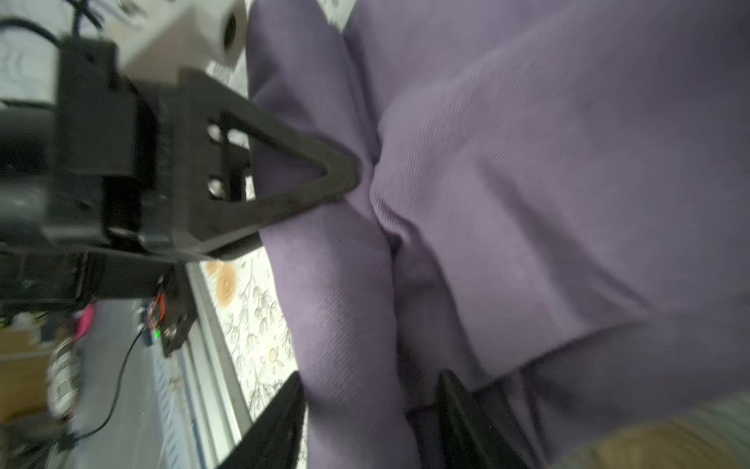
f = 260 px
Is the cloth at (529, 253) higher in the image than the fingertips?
Yes.

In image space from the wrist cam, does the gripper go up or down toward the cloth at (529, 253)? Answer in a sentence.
Per the wrist feed, pointing the jaws at the cloth at (529, 253) needs a move up.

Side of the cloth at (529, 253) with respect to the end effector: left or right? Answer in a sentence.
From the hand's current position, the cloth at (529, 253) is to the right.

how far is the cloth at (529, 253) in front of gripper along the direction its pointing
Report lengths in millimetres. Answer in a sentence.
In the gripper's forward direction, the gap from the tips to the cloth at (529, 253) measures 15mm.

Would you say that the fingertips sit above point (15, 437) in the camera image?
Yes.

